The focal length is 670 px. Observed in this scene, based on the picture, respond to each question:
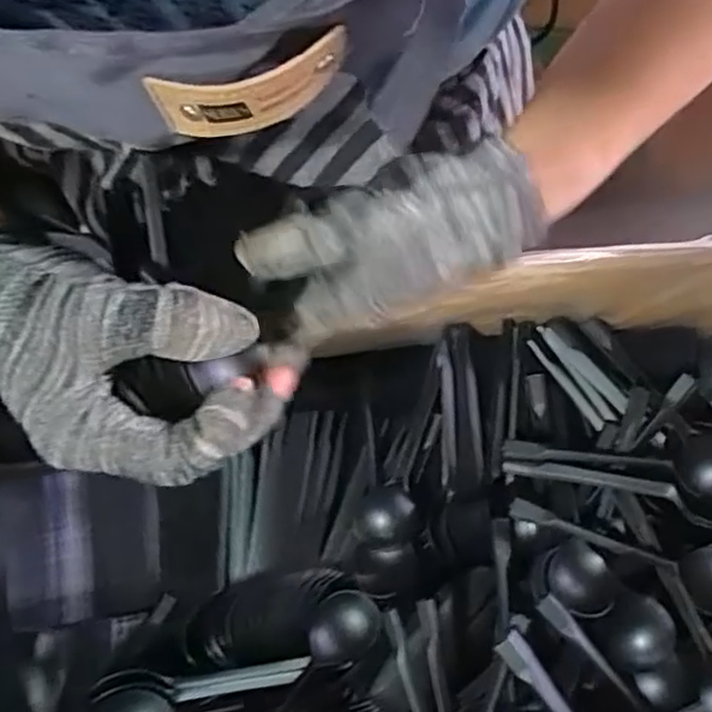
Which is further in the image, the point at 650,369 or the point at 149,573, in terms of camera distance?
the point at 149,573

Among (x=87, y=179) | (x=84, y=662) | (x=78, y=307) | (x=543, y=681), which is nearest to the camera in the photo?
(x=78, y=307)

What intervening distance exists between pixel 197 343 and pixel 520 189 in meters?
0.14

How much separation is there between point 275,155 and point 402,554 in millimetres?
237

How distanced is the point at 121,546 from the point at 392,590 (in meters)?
0.17

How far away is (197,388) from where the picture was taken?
0.28 meters

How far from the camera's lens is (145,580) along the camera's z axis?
0.45m

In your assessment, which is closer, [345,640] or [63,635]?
[345,640]

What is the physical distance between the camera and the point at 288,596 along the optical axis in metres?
0.41

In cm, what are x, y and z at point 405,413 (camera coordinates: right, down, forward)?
(3.4, 3.6, 42.2)

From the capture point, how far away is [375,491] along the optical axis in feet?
1.36

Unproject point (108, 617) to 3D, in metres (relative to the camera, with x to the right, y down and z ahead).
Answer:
(-0.141, 0.158, 0.441)

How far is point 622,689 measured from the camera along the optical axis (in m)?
0.33

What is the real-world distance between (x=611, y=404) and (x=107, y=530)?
0.32 meters

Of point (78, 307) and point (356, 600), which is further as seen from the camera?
point (356, 600)

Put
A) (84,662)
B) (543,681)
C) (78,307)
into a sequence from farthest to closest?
1. (84,662)
2. (543,681)
3. (78,307)

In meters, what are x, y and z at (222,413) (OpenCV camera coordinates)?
(-0.047, 0.022, 0.272)

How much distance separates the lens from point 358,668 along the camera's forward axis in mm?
380

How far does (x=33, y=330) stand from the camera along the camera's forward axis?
26.7 cm

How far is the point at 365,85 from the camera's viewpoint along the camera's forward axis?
22.7 centimetres

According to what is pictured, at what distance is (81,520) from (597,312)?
1.152ft

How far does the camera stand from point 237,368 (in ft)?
0.94

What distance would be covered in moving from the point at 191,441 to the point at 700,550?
28.1 cm
